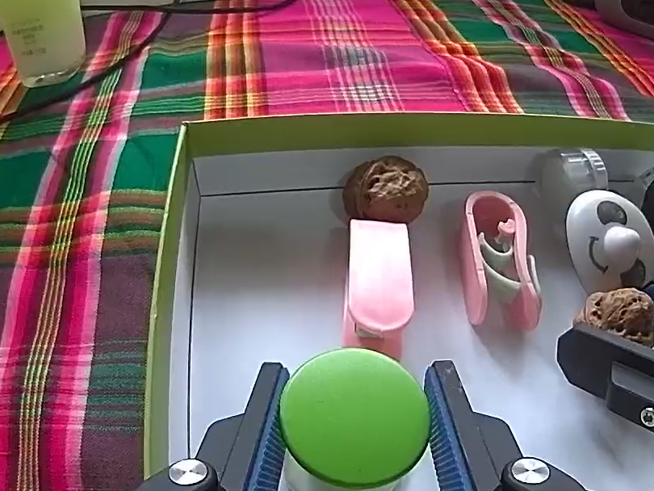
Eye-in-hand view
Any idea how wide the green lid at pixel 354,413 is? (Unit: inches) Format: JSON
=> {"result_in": 1.2}
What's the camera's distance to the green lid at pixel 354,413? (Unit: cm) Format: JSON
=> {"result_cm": 9.7}
